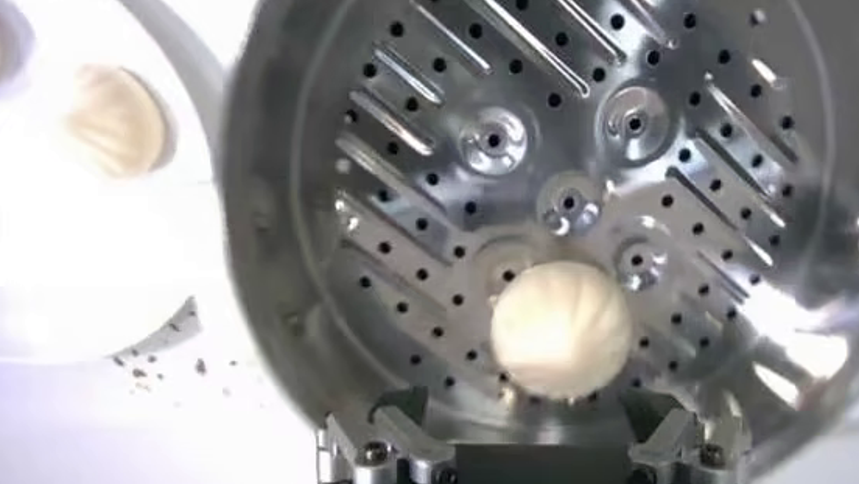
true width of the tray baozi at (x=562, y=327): 7 cm
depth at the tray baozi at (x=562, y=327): 25 cm
